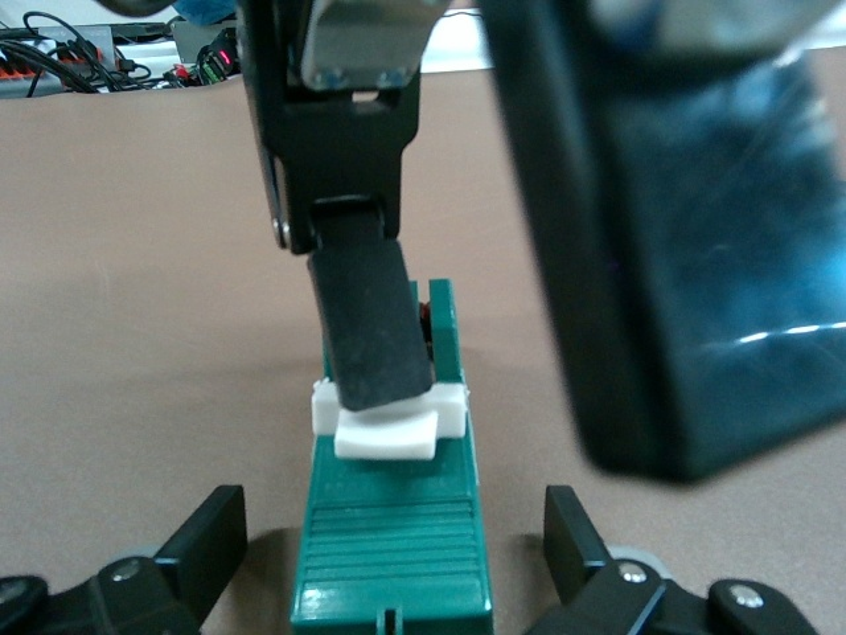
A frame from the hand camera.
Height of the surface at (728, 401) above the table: 43mm
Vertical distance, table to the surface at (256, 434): 0mm
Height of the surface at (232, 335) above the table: 0mm
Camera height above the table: 142mm
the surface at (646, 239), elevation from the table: 88mm
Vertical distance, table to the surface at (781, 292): 71mm
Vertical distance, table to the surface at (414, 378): 57mm
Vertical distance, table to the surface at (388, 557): 32mm
